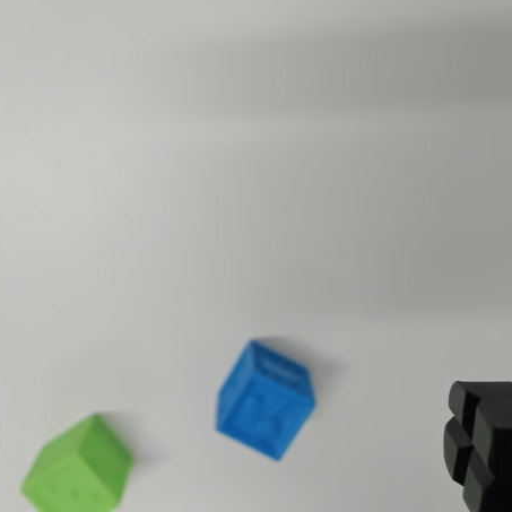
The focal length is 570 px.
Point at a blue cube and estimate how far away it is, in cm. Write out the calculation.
Pixel: (266, 400)
Endpoints: (243, 443), (288, 358)
Span in the image = sqrt((288 - 243)**2 + (443 - 358)**2) = 96 px
True span ~ 7.2 cm
Distance = focal length * true span / span in the image = 570 * 7.2 / 96 = 42.8 cm
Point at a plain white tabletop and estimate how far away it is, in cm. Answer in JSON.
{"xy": [224, 139], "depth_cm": 41.2}
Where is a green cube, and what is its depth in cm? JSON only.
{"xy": [77, 467], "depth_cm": 41.6}
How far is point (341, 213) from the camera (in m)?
0.424
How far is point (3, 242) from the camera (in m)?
0.432
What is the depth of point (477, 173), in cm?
41.6
